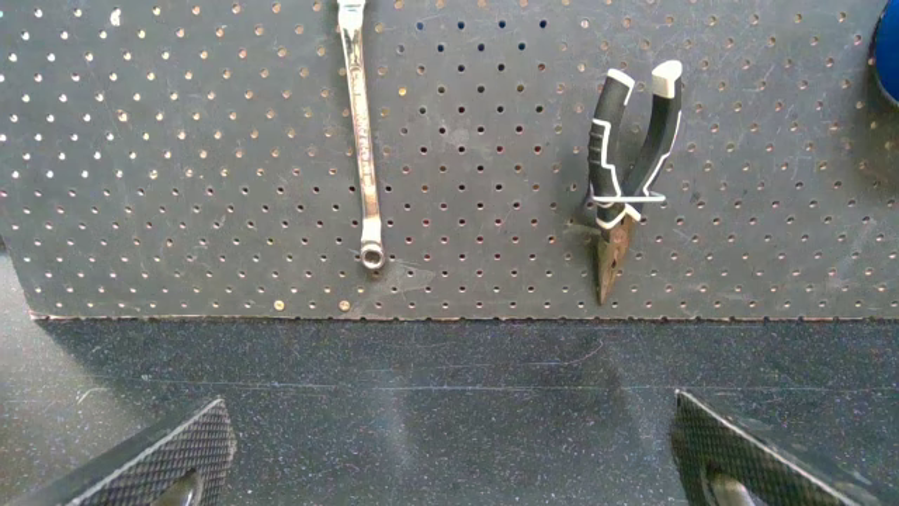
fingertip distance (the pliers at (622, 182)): 25 cm
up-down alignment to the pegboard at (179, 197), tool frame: down by 4 cm
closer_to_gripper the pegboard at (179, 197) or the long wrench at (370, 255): the long wrench
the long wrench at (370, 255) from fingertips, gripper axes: left by 7 cm, then down by 8 cm, then forward by 23 cm
